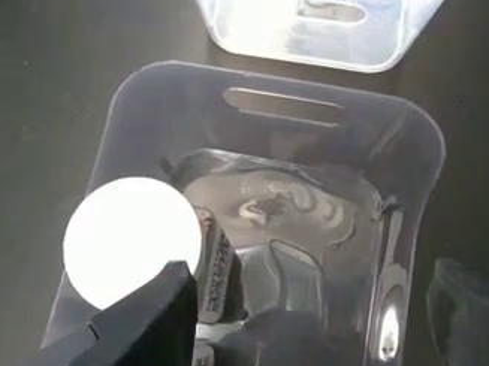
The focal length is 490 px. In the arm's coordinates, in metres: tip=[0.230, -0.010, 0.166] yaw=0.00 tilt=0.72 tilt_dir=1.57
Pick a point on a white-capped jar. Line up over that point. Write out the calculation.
White-capped jar: pixel (132, 239)
Where the gripper would land: (286, 348)
Gap right in the image: about -0.055 m
Gap up in the image: about 0.026 m
Image right, in the arm's axes = (cos(yaw), sin(yaw)) = (cos(0.00), sin(0.00)) = (1.000, 0.000)
Image up, in the arm's axes = (-sin(yaw), cos(yaw)) = (0.000, 1.000)
Move = gap right * image right + gap up * image up = -0.055 * (1.000, 0.000) + 0.026 * (0.000, 1.000) = (-0.055, 0.026) m
New position = tip + move = (0.230, -0.010) + (-0.055, 0.026) = (0.175, 0.016) m
Distance to move = sqrt((-0.055)^2 + 0.026^2) = 0.061 m
Lined up before moving (within 0.02 m)? 0.061 >= 0.02, so no
